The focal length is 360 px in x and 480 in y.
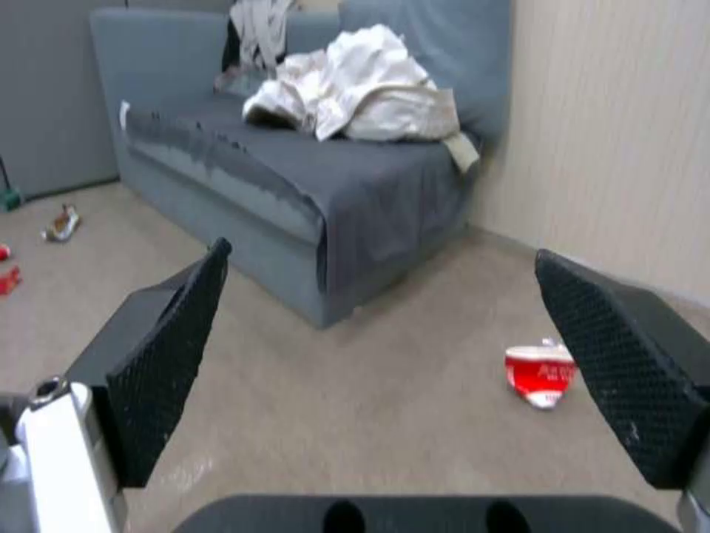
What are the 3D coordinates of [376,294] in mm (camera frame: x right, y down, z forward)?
(52, 47, 988)

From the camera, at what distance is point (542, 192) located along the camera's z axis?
1172 mm

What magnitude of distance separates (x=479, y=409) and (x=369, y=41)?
29.34 inches

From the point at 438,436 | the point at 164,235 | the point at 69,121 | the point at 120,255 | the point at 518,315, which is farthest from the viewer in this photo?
the point at 69,121

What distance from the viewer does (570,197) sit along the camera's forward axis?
112.2cm

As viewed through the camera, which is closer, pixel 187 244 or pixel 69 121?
pixel 187 244

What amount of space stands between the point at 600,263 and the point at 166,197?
149.6cm

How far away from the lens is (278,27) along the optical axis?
5.029 ft

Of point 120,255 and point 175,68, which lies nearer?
point 120,255

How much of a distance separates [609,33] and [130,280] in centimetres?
143.3

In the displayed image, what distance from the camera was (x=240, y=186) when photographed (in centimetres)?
91.3

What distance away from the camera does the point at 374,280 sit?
3.114 ft

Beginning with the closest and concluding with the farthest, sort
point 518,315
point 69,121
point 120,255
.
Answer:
point 518,315 < point 120,255 < point 69,121

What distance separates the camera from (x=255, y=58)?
5.325 ft

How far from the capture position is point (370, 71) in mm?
968

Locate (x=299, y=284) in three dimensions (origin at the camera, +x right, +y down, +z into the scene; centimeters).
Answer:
(-13.6, 2.4, 86.9)

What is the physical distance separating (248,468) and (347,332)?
34.6 centimetres

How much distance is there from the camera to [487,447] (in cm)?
62.7

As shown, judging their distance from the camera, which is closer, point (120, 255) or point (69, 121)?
point (120, 255)

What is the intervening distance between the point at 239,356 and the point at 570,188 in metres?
1.03

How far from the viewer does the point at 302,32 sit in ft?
4.82

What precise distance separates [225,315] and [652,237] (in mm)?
1178

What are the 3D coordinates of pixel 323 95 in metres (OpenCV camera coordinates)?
(-0.096, -0.377, 1.037)
